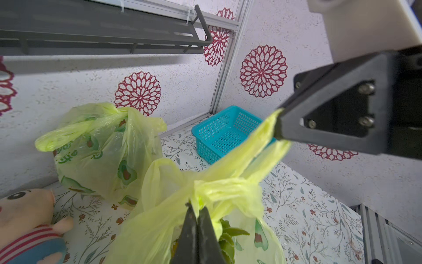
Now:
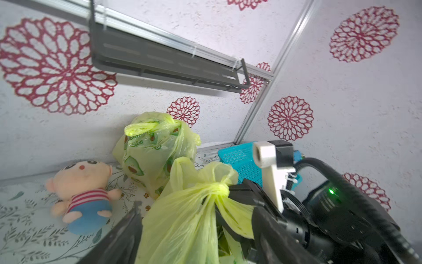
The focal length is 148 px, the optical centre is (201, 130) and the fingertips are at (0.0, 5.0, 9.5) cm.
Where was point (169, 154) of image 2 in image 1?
[119, 158]
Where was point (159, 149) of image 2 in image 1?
[100, 158]
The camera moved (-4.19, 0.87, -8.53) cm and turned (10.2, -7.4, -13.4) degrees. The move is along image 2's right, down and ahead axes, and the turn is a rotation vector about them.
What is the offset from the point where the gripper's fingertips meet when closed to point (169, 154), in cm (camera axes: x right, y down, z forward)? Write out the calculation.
Same point in image 1: (119, 158)
Lens distortion: small
Without the rotation = (119, 158) rotated by (-10.2, 7.4, 13.4) degrees = (133, 166)
Parallax in x = 133 - 169 = -36 px
Pixels from centre = 133 - 201 = -68 px
Depth = (focal length × move right - pixels from centre × move ahead) / parallax = (148 × (-4.19) - (-68) × (-8.53)) / (-36) = (-620.12 - 580.04) / (-36) = -1200.16 / (-36) = 33.3 cm
Right of the camera ≈ -7.1 cm
Down from the camera ≈ 5.0 cm
From the fingertips = (right, down, depth) - fingertips = (-7.1, 5.0, 33.3) - (0.0, 5.0, 9.5) = (-7.1, 0.0, 23.8) cm
Between the fingers? no
